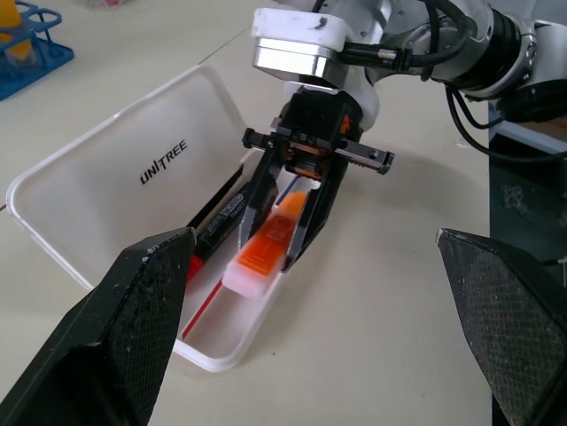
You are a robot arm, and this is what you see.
Report the depth value at pixel <131, 325>. Roughly is fine. Answer: Approximately 0.06 m.
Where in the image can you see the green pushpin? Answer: This image doesn't seem to have a green pushpin in it.
Pick the nearer of pixel <505, 254> and pixel <43, 237>. Answer: Pixel <505, 254>, it seems.
How far does pixel <493, 33> sit from the red marker seen at <216, 234>? Roughly is fine. Answer: Looks like 0.25 m.
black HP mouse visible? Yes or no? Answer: no
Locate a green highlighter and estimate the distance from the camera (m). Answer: I can't answer that: there isn't a green highlighter in the photo.
